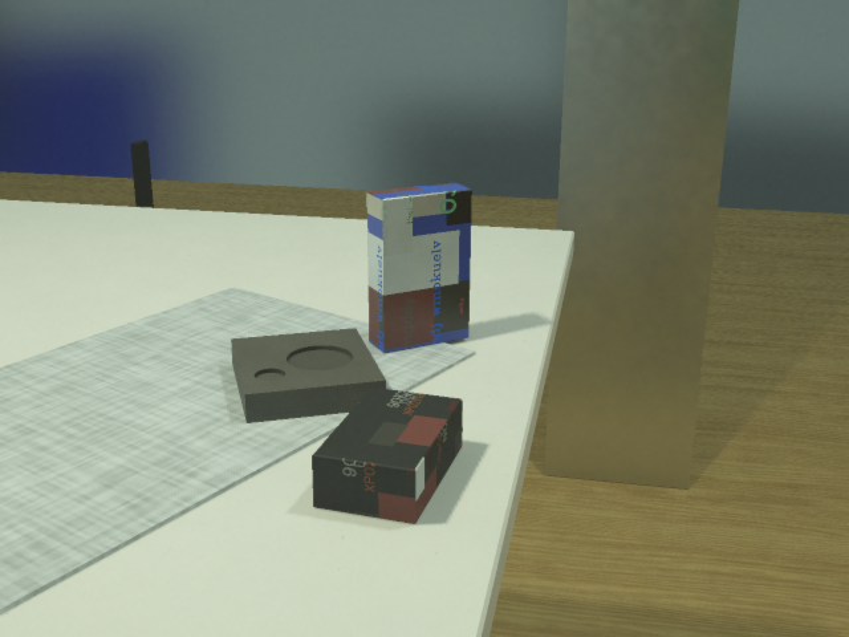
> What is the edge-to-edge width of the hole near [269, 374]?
2.0 cm.
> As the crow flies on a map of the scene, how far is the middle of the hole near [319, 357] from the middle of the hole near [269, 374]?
4.2 cm.
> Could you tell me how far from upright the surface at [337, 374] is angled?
85 deg.
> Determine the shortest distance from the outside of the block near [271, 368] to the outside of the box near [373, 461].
2.9 cm.
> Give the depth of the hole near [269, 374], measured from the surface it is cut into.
0.3 cm.
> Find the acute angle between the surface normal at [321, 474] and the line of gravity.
90 deg.
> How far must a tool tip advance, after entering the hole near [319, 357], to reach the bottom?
0.3 cm.
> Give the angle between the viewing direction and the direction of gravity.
70 deg.
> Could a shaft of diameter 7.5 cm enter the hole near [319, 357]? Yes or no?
No.
